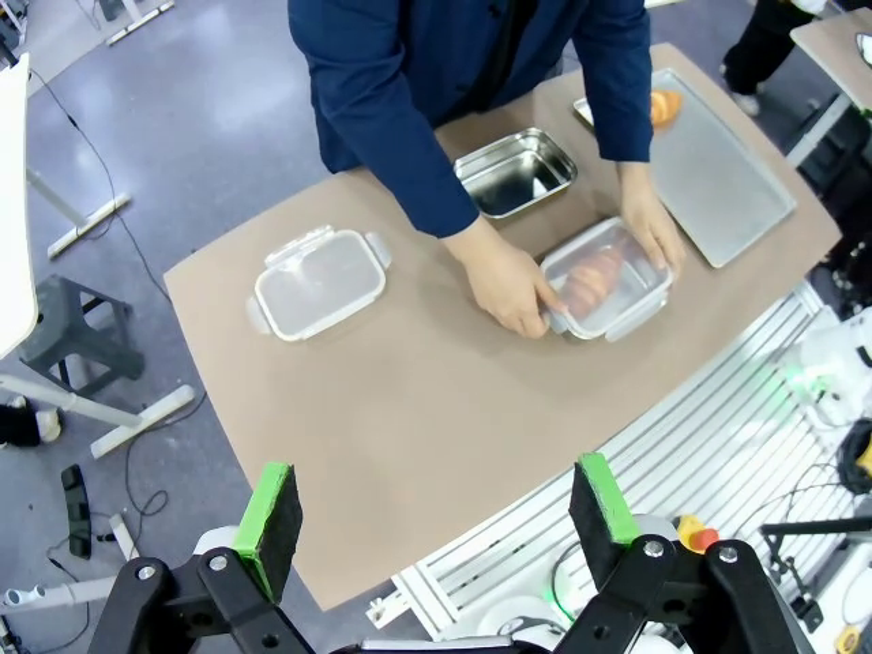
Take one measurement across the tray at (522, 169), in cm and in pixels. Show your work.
Actual span ≈ 11.9 cm
Edge pixels: (500, 139), (532, 203)
Apparent span = √((532 − 500)² + (203 − 139)²) = 72 px
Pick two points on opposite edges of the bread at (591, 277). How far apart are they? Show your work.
Actual span ≈ 6.7 cm
Edge pixels: (579, 262), (607, 297)
Apparent span = √((607 − 579)² + (297 − 262)²) = 45 px
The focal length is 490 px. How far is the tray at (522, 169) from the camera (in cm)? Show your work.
Depth = focal length × actual span ÷ apparent span = 490 × 11.9 ÷ 72 = 81.0 cm
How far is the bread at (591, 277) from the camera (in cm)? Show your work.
Depth = focal length × actual span ÷ apparent span = 490 × 6.7 ÷ 45 = 73.0 cm
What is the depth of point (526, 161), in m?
0.814
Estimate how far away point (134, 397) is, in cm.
156.9
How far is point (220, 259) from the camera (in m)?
0.759
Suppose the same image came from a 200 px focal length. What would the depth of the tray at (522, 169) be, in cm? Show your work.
Depth = focal length × actual span ÷ apparent span = 200 × 11.9 ÷ 72 = 33.1 cm
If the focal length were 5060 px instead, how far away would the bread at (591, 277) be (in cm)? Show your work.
Depth = focal length × actual span ÷ apparent span = 5060 × 6.7 ÷ 45 = 753.4 cm
